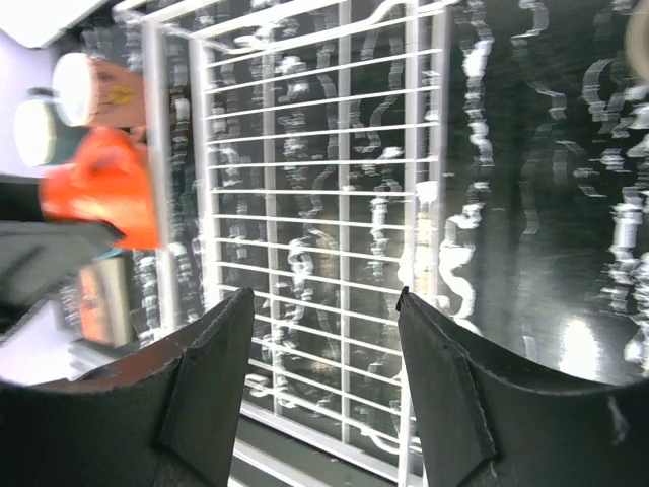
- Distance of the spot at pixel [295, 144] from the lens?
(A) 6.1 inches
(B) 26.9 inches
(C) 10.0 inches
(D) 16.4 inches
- (D)
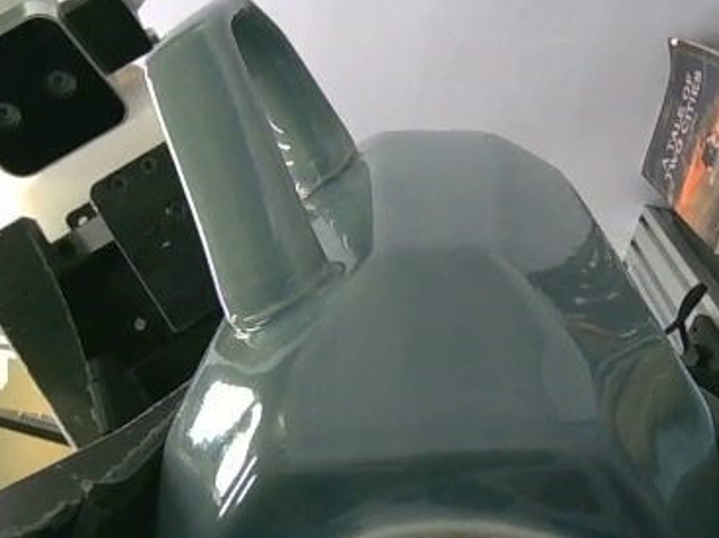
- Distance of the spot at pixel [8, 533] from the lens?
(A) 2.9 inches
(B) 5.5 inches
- (A)
